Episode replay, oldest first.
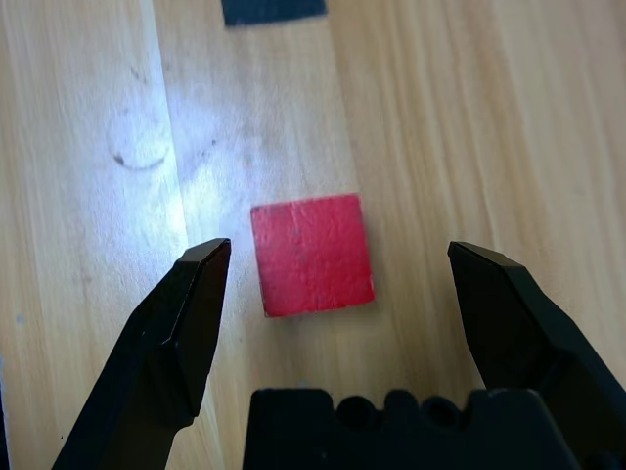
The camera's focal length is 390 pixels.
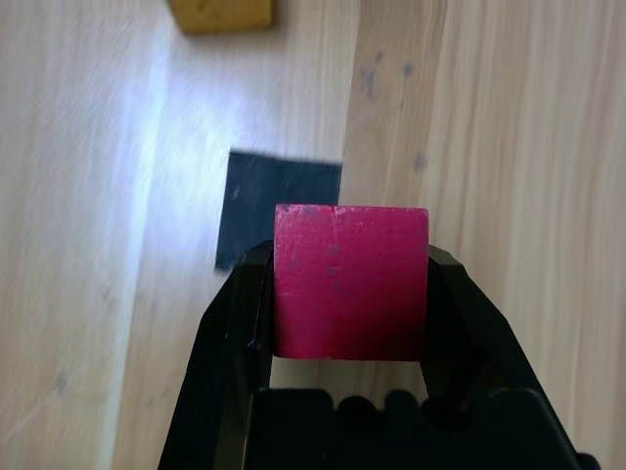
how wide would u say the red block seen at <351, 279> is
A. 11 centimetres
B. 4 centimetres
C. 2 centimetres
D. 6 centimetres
B.
